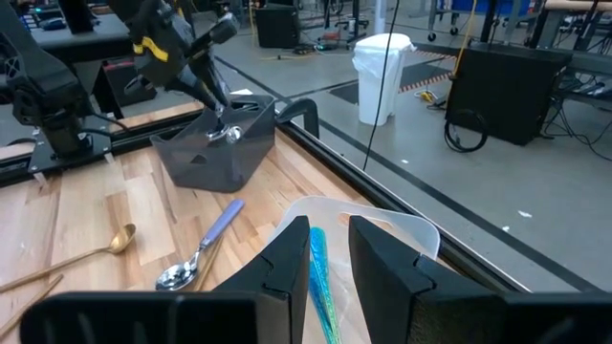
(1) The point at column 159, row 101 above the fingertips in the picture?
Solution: yes
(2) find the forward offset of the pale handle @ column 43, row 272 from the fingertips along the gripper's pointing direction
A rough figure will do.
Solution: 20 cm
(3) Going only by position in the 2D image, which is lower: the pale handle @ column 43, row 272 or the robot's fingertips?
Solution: the pale handle @ column 43, row 272
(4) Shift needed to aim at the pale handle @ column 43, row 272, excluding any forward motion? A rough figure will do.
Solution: 31 cm to the left, 18 cm down
